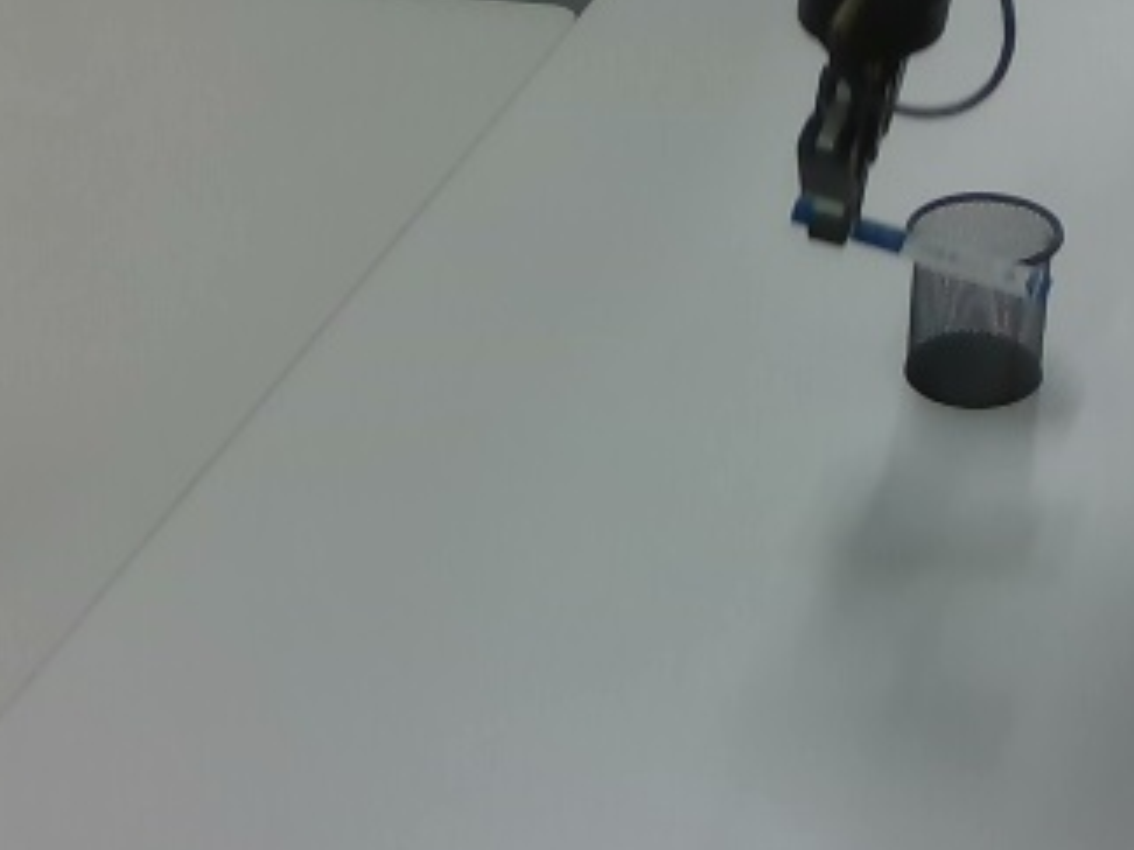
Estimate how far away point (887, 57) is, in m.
1.038
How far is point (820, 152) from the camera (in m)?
1.050
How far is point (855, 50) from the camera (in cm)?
103.7
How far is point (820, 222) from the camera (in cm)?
112.8
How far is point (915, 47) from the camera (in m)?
1.038
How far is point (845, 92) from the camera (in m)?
1.054
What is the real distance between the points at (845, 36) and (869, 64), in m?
0.019
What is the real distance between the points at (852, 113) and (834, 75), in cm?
2.1
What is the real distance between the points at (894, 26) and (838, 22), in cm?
2.7
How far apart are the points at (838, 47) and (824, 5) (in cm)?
2.2
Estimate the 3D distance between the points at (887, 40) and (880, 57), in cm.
1.0
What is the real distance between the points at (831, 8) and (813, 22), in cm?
1.6
